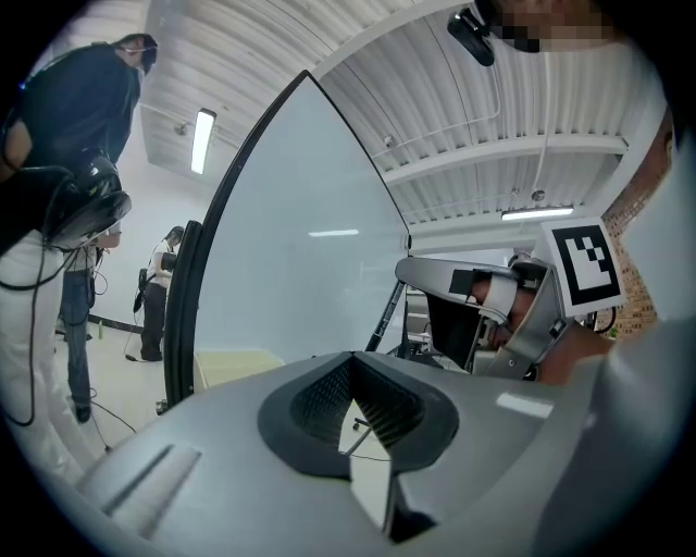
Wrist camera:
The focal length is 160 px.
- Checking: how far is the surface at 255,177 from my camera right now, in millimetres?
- 237 millimetres
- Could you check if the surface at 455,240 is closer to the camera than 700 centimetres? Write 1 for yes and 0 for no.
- 1
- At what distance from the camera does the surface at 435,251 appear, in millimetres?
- 3343 millimetres
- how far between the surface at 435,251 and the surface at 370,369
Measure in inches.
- 150.1 inches
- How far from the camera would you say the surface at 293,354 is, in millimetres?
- 311 millimetres
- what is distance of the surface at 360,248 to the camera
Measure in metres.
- 0.561 metres
